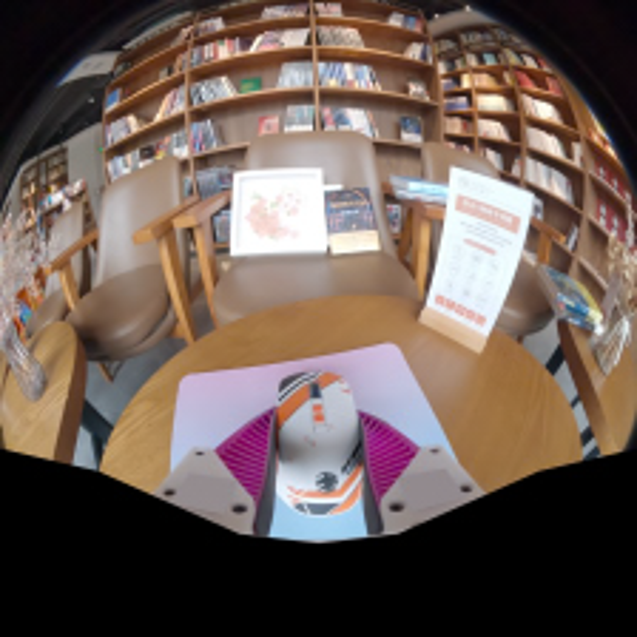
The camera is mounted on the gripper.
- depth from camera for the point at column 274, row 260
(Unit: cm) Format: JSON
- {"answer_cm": 68.7}
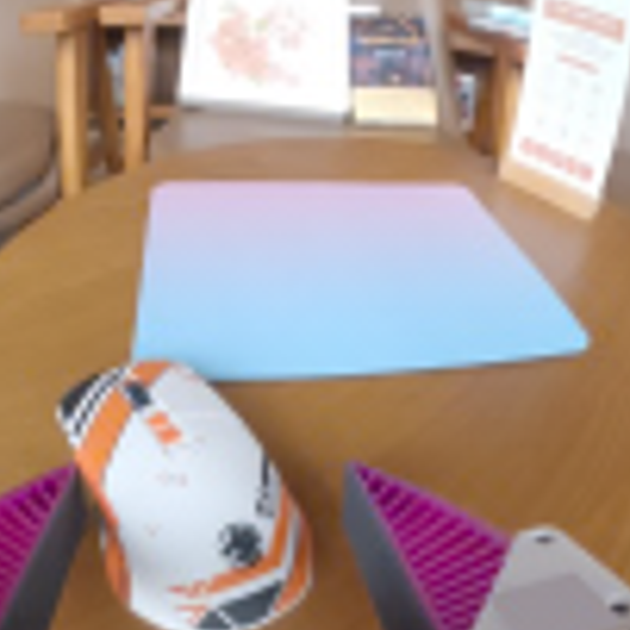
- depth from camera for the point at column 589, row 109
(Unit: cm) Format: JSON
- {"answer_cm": 41.2}
